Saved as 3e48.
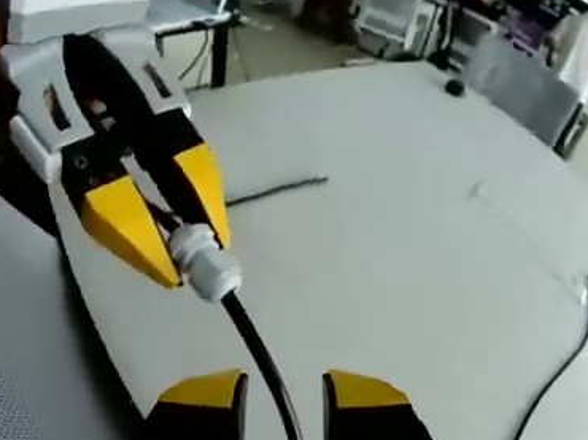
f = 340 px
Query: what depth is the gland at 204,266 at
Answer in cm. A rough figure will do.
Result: around 13 centimetres
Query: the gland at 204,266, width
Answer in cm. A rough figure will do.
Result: around 2 centimetres
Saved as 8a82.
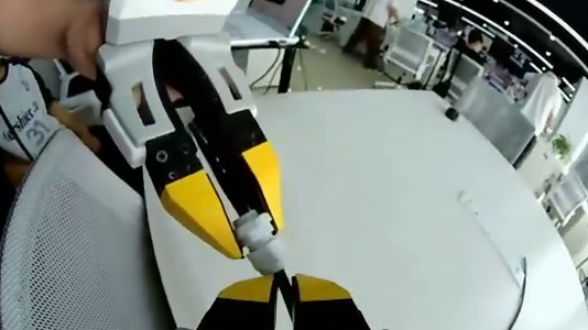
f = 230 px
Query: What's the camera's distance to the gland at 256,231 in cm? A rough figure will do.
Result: around 11 centimetres
